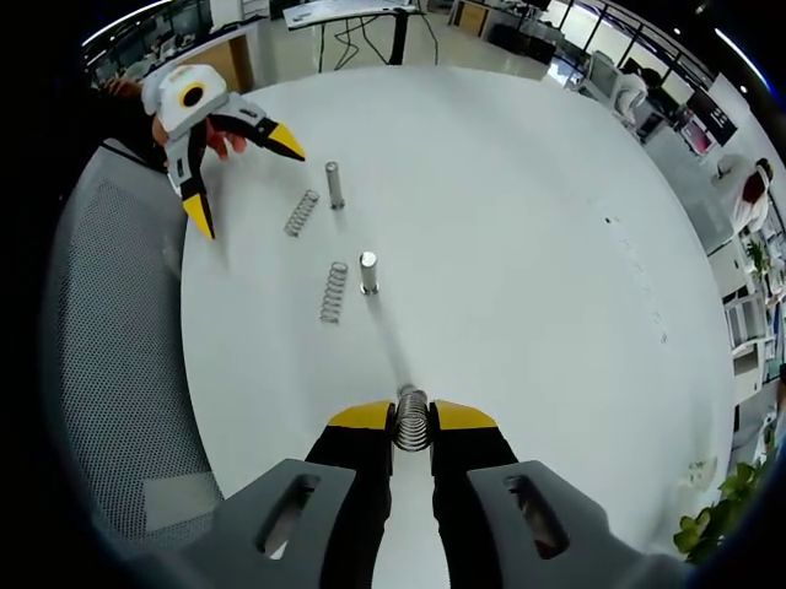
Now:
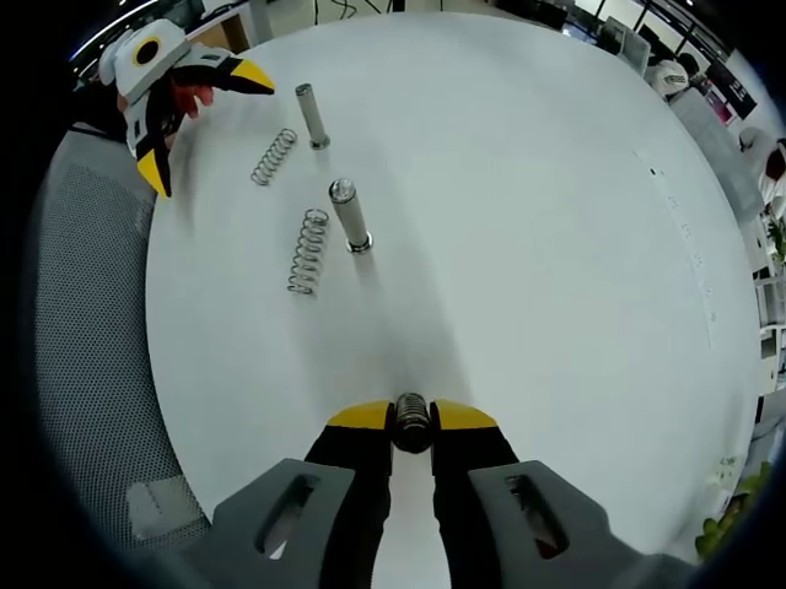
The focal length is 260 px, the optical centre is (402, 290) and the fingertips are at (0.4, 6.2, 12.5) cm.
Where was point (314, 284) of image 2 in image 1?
[338, 315]
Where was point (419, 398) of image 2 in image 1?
[422, 396]
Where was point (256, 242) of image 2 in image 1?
[290, 282]
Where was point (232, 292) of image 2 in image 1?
[271, 319]
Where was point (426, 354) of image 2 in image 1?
[426, 372]
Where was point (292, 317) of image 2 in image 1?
[322, 339]
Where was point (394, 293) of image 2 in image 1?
[399, 326]
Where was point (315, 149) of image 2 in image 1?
[333, 209]
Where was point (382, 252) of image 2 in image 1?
[387, 294]
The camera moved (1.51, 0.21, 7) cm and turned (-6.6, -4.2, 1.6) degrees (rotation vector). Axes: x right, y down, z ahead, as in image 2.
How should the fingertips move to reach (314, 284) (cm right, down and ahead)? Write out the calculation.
In image 1: (338, 315)
Lens distortion: small
Without the rotation = (338, 315) rotated by (6.6, 4.2, -1.6) degrees = (358, 286)
Shift in x = 358 - 314 = 44 px
Pixels from centre = 358 - 402 = -44 px
Depth = (focal length * move right - pixels from centre * move ahead) / shift = (260 * 1.51 - (-44) * 7) / 44 = (392.6 - (-308)) / 44 = 700.6 / 44 = 15.9 cm
Right of the camera ≈ -5.6 cm
Down from the camera ≈ -0.4 cm
Offset = (right, down, depth) - fingertips = (-5.6, -0.4, 15.9) - (0.4, 6.2, 12.5) = (-6.0, -6.6, 3.4) cm
Between the fingers? no
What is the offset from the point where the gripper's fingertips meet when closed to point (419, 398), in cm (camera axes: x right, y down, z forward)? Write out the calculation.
In image 1: (422, 396)
Lens distortion: too large to triangulate
Depth ≈ 13.2 cm
Right of the camera ≈ 0.9 cm
Down from the camera ≈ 5.8 cm
Offset = (right, down, depth) - fingertips = (0.9, 5.8, 13.2) - (0.4, 6.2, 12.5) = (0.5, -0.4, 0.7) cm
Between the fingers? maybe
